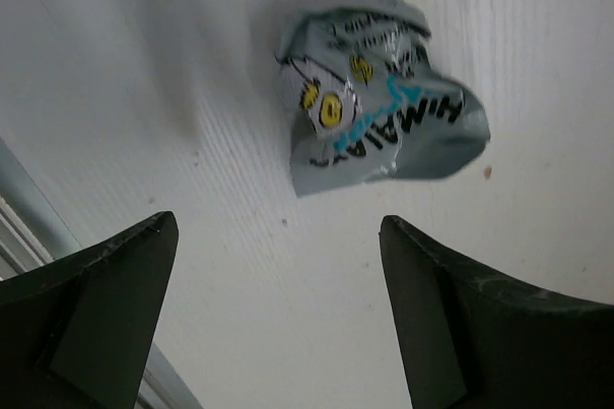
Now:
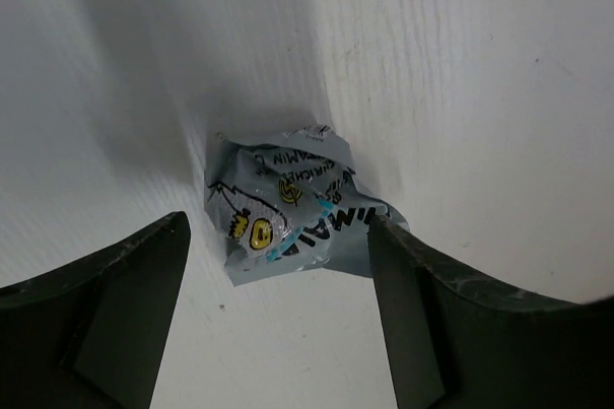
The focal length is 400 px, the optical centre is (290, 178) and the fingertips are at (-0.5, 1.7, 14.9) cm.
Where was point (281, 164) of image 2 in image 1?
[353, 32]
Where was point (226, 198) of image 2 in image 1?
[297, 68]
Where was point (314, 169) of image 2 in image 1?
[387, 31]
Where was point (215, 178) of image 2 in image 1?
[286, 51]
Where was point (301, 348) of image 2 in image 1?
[364, 280]
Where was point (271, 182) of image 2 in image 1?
[342, 54]
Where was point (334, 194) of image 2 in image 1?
[408, 68]
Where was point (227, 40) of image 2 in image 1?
out of view
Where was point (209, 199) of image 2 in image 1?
[279, 74]
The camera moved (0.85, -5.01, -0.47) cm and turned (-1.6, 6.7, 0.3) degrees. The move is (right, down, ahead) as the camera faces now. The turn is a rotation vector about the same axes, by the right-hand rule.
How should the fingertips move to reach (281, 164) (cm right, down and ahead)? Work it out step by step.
Match in image 1: (353, 32)
Lens distortion: small
With the camera's turn undone = (353, 32) rotated by (1.6, -6.7, -0.3) degrees = (305, 21)
Shift in y = 21 - 164 = -143 px
Pixels from centre = 21 - 178 = -157 px
Depth = (focal length * move down - pixels from centre * move ahead) / shift = (400 * (-5.01) - (-157) * (-0.47)) / (-143) = (-2004 - 73.79) / (-143) = -2077.79 / (-143) = 14.5 cm
Right of the camera = (x - centre x) * depth / focal length = (281 - 290) * 14.5 / 400 = -0.3 cm
Down from the camera = (y - centre y) * depth / focal length = (164 - 178) * 14.5 / 400 = -0.5 cm
From the fingertips = (right, down, depth) - fingertips = (-0.3, -0.5, 14.5) - (-0.5, 1.7, 14.9) = (0.2, -2.2, -0.4) cm
If I closed now, would that point be between the fingertips? maybe
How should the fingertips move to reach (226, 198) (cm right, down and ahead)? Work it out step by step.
Match in image 1: (297, 68)
Lens distortion: small
With the camera's turn undone = (297, 68) rotated by (1.6, -6.7, -0.3) degrees = (249, 55)
Shift in y = 55 - 198 = -143 px
Pixels from centre = 55 - 178 = -123 px
Depth = (focal length * move down - pixels from centre * move ahead) / shift = (400 * (-5.01) - (-123) * (-0.47)) / (-143) = (-2004 - 57.81) / (-143) = -2061.81 / (-143) = 14.4 cm
Right of the camera = (x - centre x) * depth / focal length = (226 - 290) * 14.4 / 400 = -2.3 cm
Down from the camera = (y - centre y) * depth / focal length = (198 - 178) * 14.4 / 400 = 0.7 cm
From the fingertips = (right, down, depth) - fingertips = (-2.3, 0.7, 14.4) - (-0.5, 1.7, 14.9) = (-1.8, -1.0, -0.5) cm
If I closed now, would that point be between the fingertips? maybe
